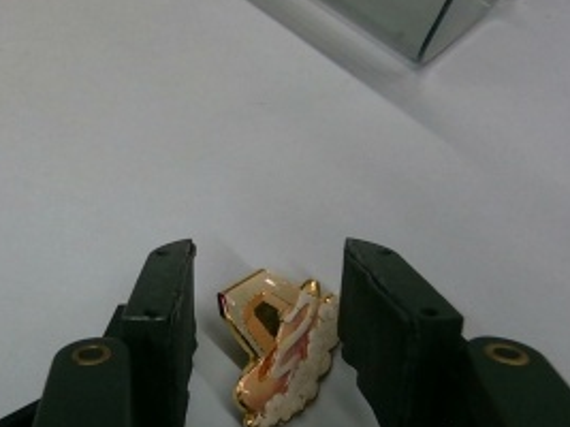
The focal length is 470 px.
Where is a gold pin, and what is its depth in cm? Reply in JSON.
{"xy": [276, 314], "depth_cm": 10.6}
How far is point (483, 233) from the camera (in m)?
0.13
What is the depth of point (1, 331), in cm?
11.1
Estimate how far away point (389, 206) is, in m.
0.13
